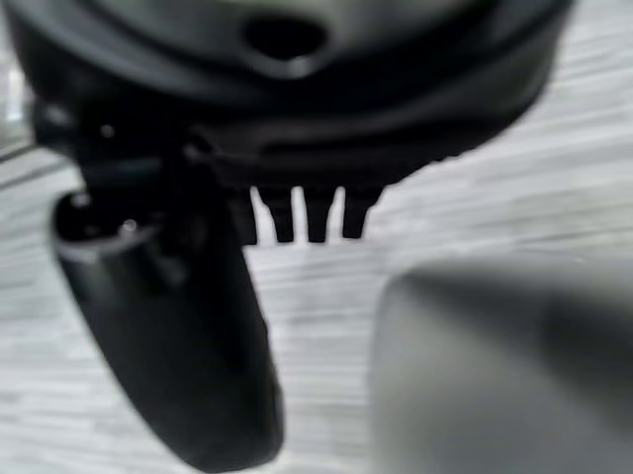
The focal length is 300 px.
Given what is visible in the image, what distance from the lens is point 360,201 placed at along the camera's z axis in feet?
0.487

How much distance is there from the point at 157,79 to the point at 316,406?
0.702 metres

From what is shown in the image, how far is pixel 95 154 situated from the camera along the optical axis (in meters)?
0.051

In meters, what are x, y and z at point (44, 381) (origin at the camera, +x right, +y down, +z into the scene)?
(-0.875, 0.435, 0.960)

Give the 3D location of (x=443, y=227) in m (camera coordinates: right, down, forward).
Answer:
(0.243, -0.037, 0.566)

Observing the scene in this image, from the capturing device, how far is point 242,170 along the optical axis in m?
0.070

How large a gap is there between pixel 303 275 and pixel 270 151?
0.628 metres

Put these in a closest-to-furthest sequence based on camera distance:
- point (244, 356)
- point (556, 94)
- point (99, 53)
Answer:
point (99, 53) → point (244, 356) → point (556, 94)

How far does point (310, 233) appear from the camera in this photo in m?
0.160

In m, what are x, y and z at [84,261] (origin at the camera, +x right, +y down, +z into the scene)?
(-0.035, 0.002, 0.045)

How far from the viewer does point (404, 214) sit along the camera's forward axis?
0.599 m

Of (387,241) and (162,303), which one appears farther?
(387,241)

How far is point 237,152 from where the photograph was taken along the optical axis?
6.3 centimetres

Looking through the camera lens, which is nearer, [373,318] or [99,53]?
[99,53]

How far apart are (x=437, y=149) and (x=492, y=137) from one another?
0.016 metres

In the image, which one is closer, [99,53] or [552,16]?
[99,53]

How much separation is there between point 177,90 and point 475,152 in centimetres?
62.3

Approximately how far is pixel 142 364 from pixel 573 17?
815 millimetres

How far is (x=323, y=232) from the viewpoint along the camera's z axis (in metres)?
0.164

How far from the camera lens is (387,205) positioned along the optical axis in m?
0.617

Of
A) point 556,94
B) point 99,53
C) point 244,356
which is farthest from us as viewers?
point 556,94

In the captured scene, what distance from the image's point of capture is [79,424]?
2.872ft

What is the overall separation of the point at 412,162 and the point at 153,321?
65mm
